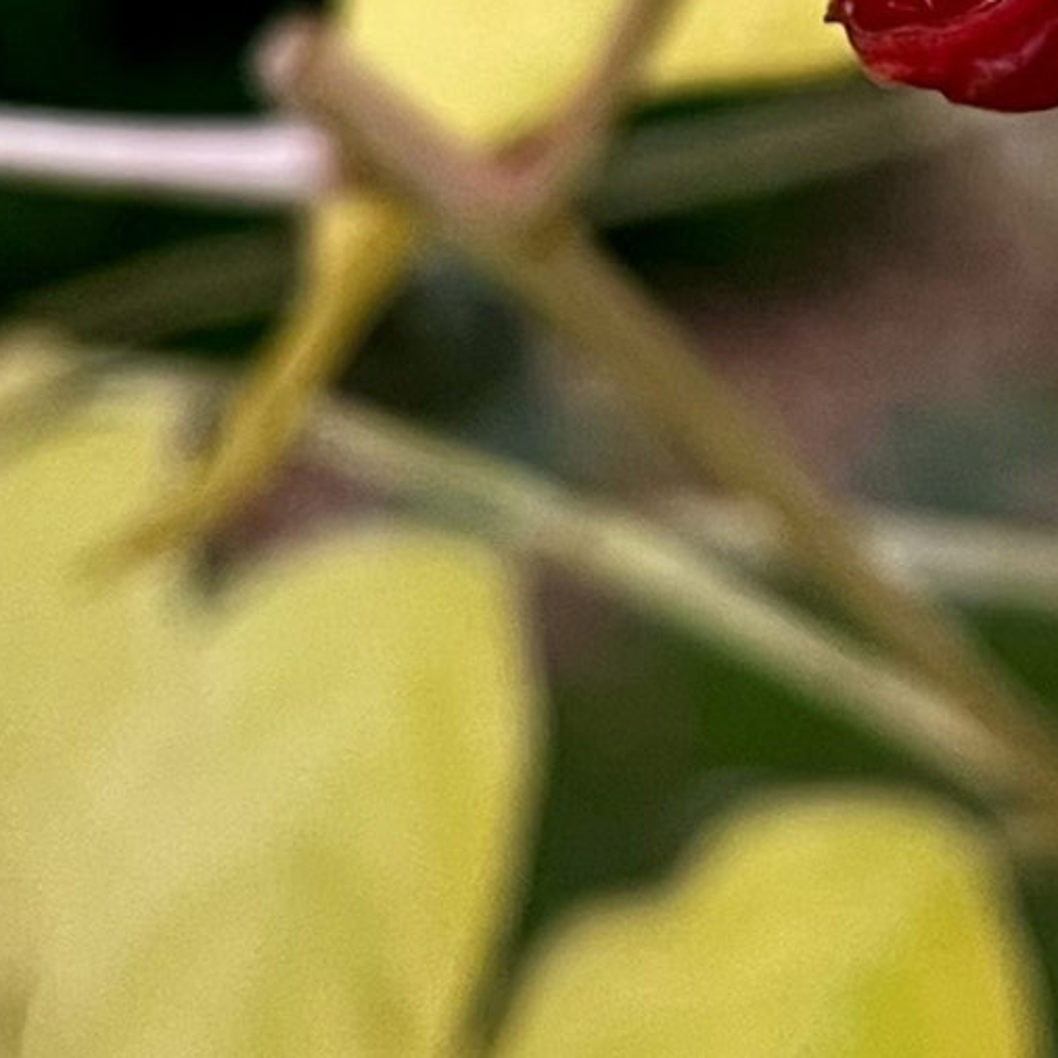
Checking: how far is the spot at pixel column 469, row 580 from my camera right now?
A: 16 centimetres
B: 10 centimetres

A

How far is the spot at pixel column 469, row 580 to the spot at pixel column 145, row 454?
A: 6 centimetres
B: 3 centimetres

B

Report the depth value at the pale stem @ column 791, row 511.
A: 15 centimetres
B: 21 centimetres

A

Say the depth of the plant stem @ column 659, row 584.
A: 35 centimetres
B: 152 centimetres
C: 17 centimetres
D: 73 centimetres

C

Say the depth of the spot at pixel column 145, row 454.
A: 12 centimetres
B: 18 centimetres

B

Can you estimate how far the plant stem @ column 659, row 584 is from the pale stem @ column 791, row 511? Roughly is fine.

2 centimetres.

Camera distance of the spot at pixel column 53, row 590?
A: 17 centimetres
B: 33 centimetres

A

